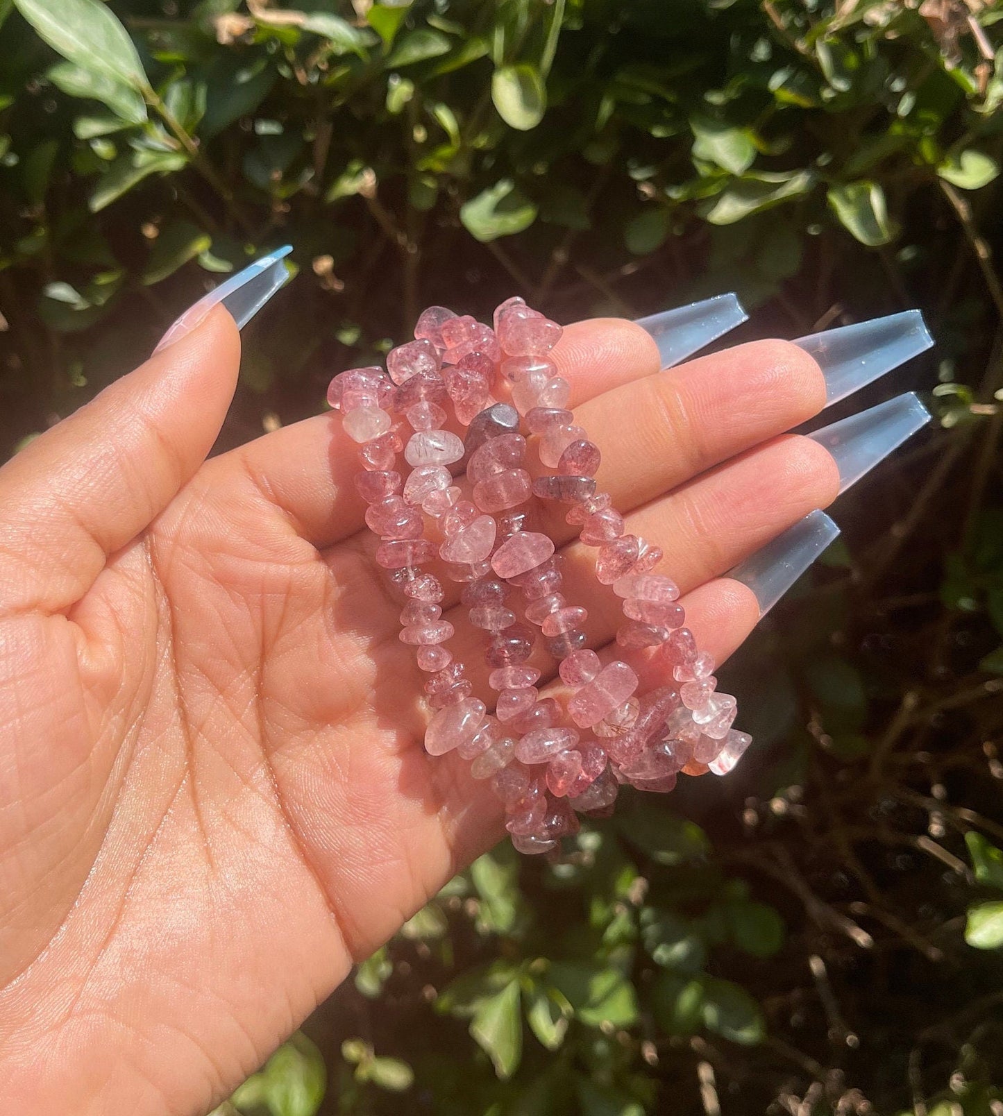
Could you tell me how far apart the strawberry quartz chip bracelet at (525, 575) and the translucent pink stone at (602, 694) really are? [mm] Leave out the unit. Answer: 24
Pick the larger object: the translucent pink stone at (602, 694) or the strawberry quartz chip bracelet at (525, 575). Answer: strawberry quartz chip bracelet
